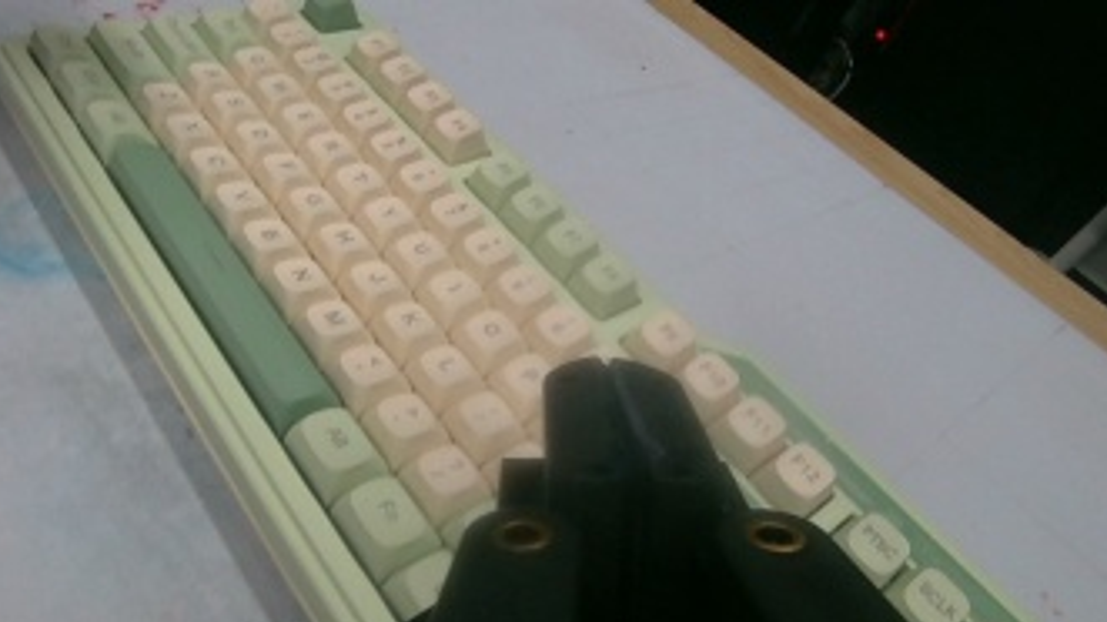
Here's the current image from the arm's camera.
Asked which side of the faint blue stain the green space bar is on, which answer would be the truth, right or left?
right
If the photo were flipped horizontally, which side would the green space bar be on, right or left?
right
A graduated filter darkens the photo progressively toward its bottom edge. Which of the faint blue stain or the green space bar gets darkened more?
the green space bar
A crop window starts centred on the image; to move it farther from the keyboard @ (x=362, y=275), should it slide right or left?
right
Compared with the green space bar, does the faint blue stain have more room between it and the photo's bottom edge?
yes
